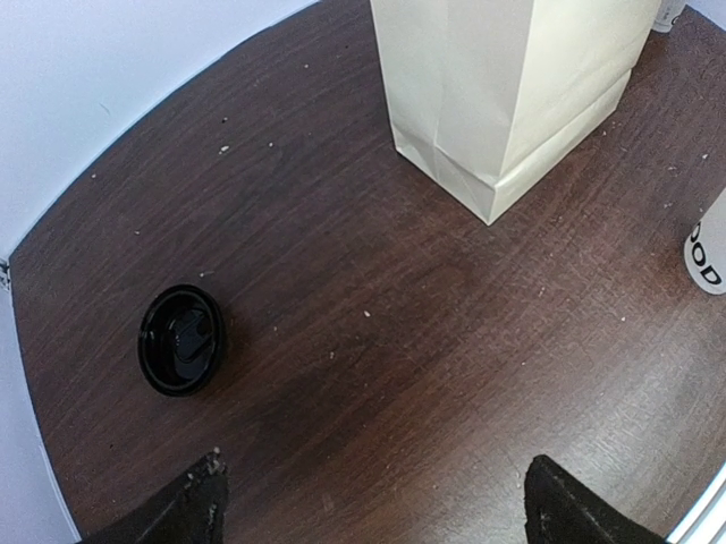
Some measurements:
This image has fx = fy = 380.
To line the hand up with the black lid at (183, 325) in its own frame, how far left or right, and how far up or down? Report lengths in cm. left 16.1 centimetres, down 6.5 centimetres
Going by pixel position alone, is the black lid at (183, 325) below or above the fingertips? above
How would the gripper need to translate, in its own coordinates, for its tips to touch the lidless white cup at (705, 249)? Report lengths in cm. right 25.4 centimetres, up 2.1 centimetres, forward 14.8 centimetres
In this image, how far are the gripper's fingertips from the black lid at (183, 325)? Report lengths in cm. 25.5 centimetres
